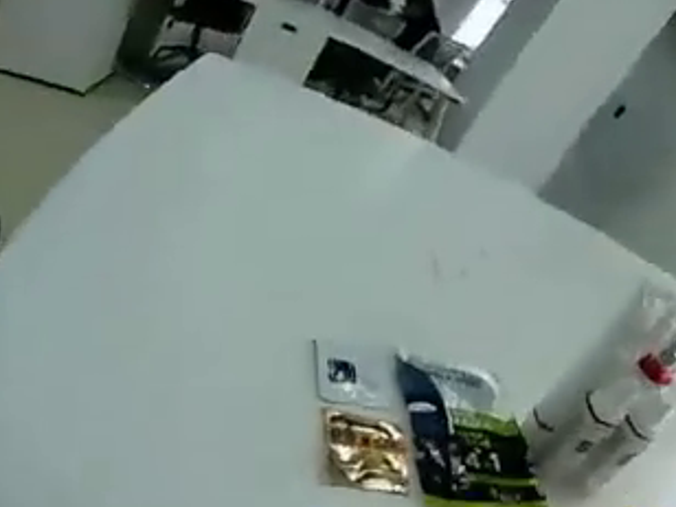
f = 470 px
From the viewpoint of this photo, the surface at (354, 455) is 0.29 meters away.
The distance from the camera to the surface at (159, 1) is 2.46 meters.
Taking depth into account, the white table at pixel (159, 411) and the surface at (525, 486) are 0.28 meters apart.
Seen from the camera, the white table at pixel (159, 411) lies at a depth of 0.27 meters.
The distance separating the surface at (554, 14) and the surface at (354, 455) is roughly 2.69 meters.
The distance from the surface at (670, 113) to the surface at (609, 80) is 0.70 meters.
